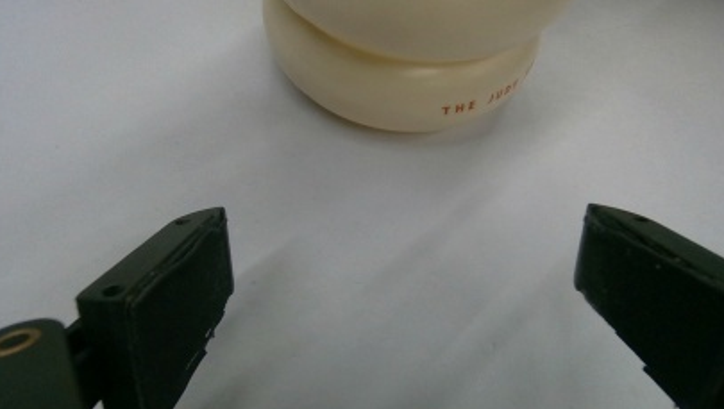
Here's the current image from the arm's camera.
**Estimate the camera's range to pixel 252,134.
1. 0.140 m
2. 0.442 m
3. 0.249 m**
1

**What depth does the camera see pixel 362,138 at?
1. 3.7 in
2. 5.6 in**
2

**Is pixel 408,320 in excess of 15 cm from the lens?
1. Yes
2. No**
2

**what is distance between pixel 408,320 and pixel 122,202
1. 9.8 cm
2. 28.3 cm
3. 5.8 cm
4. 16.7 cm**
1

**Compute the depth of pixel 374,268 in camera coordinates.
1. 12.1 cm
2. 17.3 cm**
1

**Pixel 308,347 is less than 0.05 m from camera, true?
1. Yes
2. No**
2

